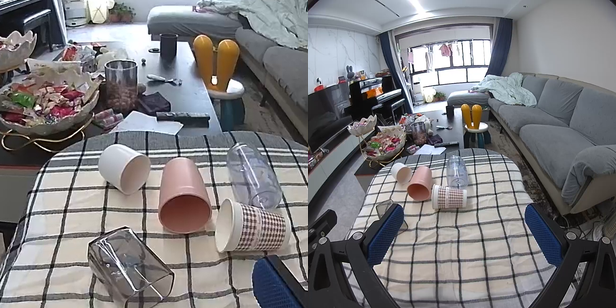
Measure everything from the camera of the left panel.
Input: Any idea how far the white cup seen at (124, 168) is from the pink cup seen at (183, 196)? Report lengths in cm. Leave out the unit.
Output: 9.9
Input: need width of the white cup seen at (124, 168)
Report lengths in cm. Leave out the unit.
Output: 8.6
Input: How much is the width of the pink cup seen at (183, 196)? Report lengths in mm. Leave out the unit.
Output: 66
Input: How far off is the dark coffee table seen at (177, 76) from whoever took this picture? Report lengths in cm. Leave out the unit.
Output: 122.7
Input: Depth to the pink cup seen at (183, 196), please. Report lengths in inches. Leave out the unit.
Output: 17.4
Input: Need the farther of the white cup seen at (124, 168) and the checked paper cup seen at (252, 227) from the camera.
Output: white cup
